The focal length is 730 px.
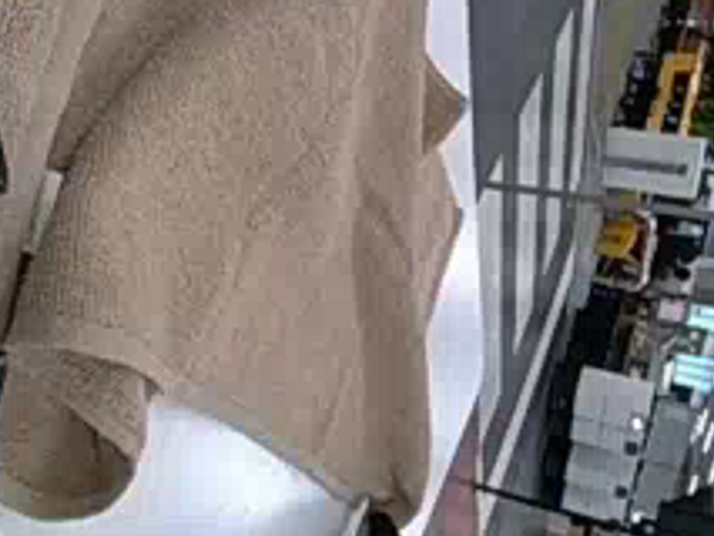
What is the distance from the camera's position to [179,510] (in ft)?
1.13

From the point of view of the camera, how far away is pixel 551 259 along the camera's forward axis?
6.74 meters

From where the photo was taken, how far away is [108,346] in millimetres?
217

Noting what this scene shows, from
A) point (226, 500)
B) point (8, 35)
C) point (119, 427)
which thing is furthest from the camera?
point (226, 500)

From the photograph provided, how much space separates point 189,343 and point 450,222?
39.0cm

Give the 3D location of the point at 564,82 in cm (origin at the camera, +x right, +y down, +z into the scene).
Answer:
(154.0, -140.7, 574.1)

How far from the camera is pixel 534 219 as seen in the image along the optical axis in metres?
5.78

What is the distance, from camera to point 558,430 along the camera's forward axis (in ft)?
26.58

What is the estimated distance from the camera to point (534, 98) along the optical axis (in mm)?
4931

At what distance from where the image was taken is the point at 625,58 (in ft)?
27.40

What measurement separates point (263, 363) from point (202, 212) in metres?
0.13

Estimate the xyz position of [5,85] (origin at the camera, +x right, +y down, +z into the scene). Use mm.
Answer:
(-100, -52, 196)

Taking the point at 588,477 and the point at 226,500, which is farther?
the point at 588,477

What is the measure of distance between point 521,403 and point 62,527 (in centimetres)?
668.7

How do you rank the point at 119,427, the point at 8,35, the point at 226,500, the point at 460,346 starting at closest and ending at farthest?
the point at 8,35 → the point at 119,427 → the point at 226,500 → the point at 460,346

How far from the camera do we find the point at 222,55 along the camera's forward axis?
0.26 meters

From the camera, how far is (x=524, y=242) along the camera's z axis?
5.58m

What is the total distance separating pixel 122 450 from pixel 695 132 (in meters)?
10.28

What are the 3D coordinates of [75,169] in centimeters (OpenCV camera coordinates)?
(-9.1, -3.2, 22.4)

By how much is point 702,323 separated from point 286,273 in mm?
10523

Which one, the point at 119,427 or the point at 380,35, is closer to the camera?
the point at 119,427

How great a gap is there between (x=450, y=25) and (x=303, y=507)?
36.4 cm

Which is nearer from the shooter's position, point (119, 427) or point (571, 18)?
point (119, 427)
